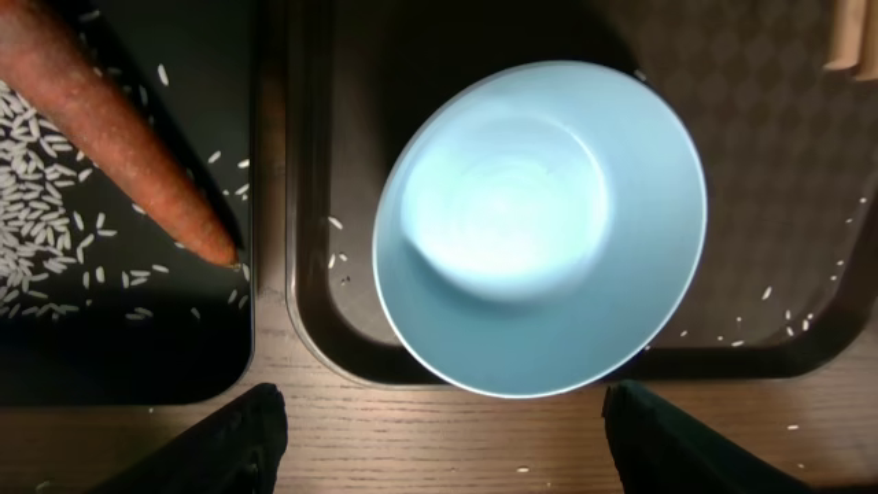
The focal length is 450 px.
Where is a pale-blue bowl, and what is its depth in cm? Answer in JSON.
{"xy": [541, 221], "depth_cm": 19.8}
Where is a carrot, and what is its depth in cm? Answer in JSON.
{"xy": [47, 70], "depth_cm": 13.1}
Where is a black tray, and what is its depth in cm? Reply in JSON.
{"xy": [386, 54], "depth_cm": 16.7}
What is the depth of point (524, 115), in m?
0.180
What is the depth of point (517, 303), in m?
0.207
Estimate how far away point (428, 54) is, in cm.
17.0
